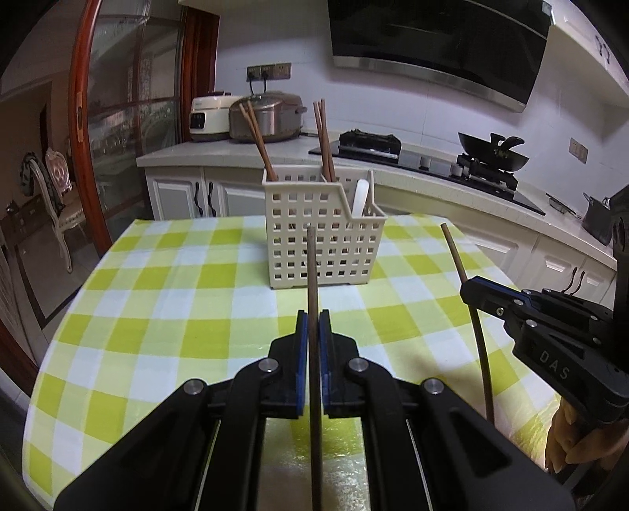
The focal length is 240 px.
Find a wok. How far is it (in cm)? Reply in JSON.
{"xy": [494, 153], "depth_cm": 57.4}
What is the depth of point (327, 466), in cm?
14.5
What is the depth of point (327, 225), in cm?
27.7
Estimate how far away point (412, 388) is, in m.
0.070
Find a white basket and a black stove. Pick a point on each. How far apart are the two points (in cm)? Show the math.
White basket: pixel (298, 201), depth ≈ 25.4 cm
Black stove: pixel (383, 149), depth ≈ 74.1 cm
Gap in the image plane ≈ 39.8 cm
Depth gap = 74.1 − 25.4 = 48.7 cm
Total distance = √(gap in the image plane² + depth gap²) = √(39.8² + 48.7²) = 62.9 cm
